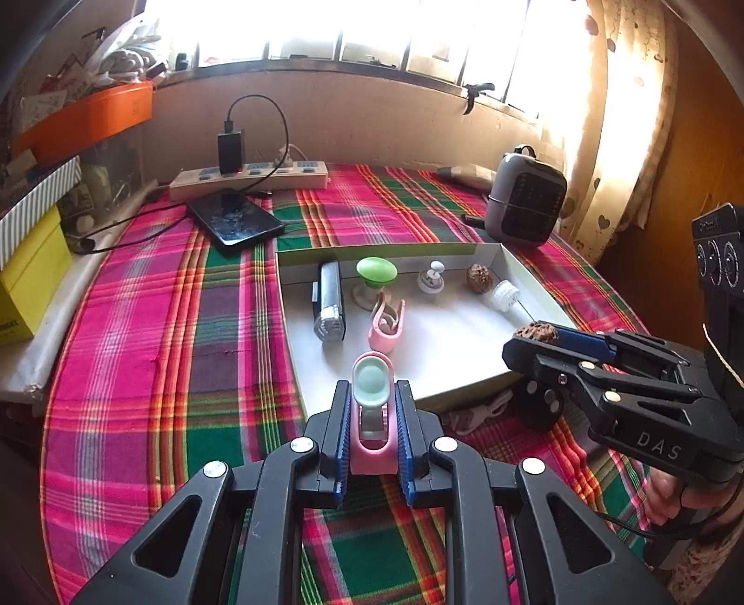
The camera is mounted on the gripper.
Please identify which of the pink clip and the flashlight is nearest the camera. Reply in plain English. The pink clip and the flashlight differ in depth, and the closer of them is the pink clip.
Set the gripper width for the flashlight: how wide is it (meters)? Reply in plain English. Side to side, the width of the flashlight is about 0.023 m.
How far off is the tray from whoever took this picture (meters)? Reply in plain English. In this image, the depth of the tray is roughly 0.289 m.
